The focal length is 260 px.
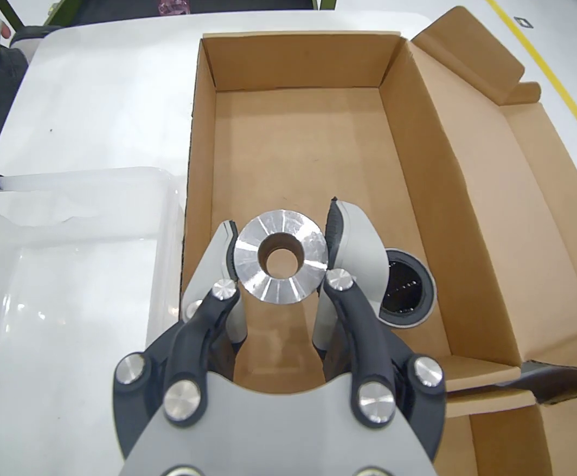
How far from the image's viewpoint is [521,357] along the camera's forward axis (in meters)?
0.157

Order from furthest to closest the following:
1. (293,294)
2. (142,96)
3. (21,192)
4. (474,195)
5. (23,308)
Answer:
(142,96) → (23,308) → (474,195) → (21,192) → (293,294)

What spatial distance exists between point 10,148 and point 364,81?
42.5 cm

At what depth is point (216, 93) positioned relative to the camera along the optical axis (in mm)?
300

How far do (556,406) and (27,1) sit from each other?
2.547 meters

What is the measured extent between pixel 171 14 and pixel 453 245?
31.32 inches

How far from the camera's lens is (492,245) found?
0.184m

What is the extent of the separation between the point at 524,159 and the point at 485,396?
31.3 centimetres

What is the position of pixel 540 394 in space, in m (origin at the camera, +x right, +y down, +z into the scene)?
(0.156, 0.098, 0.150)

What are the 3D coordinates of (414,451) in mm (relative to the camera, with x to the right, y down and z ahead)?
(25, 43, 52)

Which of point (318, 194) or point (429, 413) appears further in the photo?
point (318, 194)

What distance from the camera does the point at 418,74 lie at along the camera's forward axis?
23.8cm

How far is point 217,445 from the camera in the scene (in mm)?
53

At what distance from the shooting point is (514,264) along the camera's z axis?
0.188 m

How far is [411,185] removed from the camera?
0.854 ft

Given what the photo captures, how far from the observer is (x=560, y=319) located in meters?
0.201

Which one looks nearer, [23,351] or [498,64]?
[23,351]

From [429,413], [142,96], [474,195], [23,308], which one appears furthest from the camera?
[142,96]

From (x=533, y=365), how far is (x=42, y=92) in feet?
1.837

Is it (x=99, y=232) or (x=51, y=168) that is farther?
(x=51, y=168)

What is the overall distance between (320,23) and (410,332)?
42.5 cm

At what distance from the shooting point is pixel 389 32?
0.251 m

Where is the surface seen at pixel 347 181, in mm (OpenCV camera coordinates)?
(60, -60, 268)
